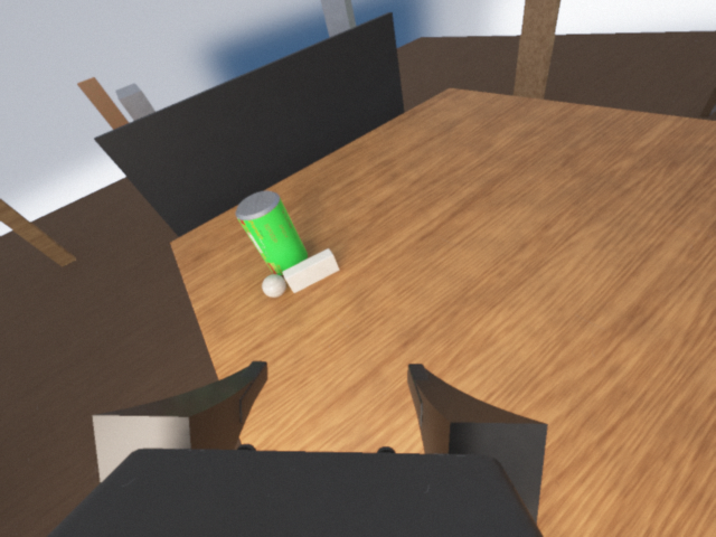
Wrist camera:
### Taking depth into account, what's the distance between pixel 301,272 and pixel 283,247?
1.8 in

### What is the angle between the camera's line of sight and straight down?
46 degrees

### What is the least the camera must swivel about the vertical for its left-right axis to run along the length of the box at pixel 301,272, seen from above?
26 degrees

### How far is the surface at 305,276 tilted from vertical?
1 degree

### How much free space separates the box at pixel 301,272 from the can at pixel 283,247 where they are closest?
0.8 in

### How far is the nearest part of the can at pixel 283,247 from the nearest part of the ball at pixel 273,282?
0.6 in

